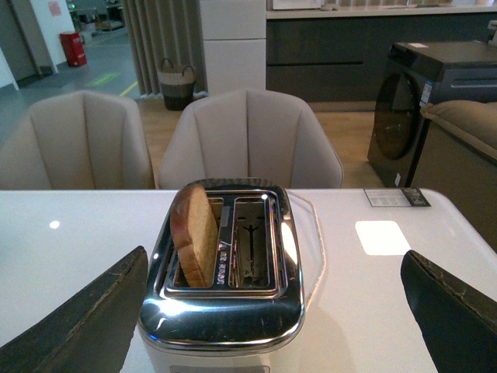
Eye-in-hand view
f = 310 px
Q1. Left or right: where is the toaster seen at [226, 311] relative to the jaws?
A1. left

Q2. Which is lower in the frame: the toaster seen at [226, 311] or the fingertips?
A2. the toaster seen at [226, 311]

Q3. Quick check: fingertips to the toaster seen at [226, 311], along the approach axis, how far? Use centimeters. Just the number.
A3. 10.0

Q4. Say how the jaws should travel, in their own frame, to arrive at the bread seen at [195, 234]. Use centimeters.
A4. left by 6.3, then down by 12.8, then forward by 17.5

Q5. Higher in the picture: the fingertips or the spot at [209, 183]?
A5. the spot at [209, 183]

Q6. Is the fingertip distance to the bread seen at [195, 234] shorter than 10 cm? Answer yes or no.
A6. no

